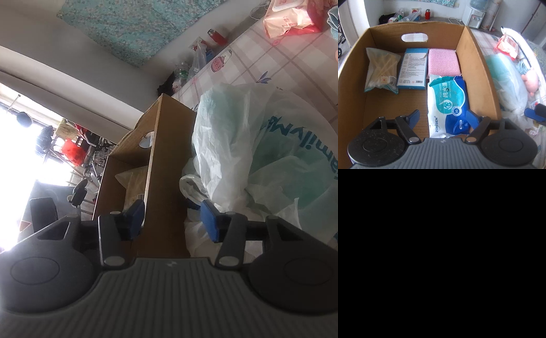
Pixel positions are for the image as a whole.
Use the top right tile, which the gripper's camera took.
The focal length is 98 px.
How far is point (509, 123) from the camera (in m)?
0.076
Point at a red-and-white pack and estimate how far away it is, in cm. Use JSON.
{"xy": [507, 45], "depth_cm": 35.5}
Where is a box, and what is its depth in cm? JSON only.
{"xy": [481, 72], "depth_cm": 16.6}
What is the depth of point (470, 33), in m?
0.205
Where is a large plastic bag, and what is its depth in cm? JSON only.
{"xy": [507, 78], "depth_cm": 18.6}
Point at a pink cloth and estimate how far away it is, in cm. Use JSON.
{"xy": [444, 62], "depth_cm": 25.3}
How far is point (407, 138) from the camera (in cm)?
6.1
